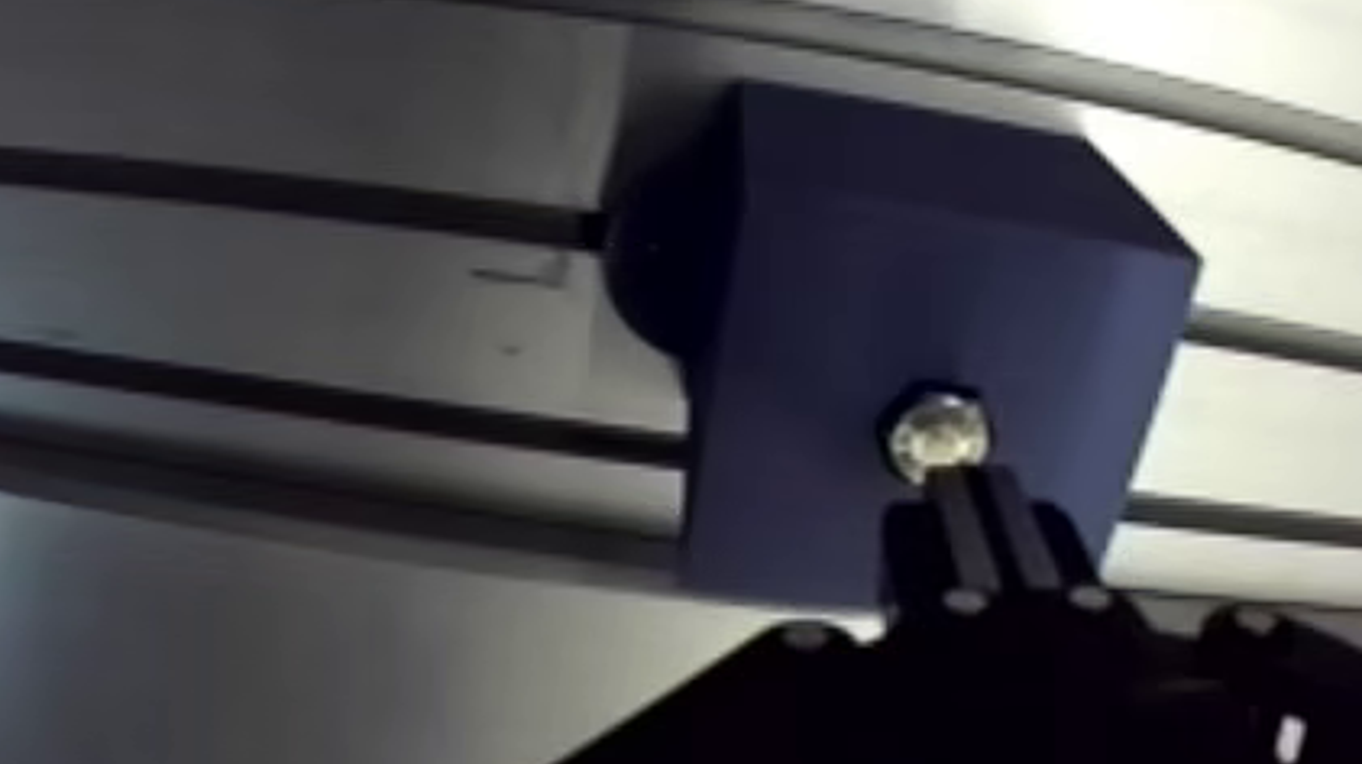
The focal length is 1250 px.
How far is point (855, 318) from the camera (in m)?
0.19
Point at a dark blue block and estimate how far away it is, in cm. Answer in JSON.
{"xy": [936, 254], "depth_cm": 18.8}
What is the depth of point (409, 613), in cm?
29.0
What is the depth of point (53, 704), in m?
0.31
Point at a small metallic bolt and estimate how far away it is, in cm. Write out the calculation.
Pixel: (936, 425)
Edge pixels: (888, 449), (983, 417)
Size in the image = sqrt((983 - 888)**2 + (449 - 417)**2) = 100 px
Real size ~ 1.6 cm
Distance = focal length * real size / size in the image = 1250 * 1.6 / 100 = 20.0 cm
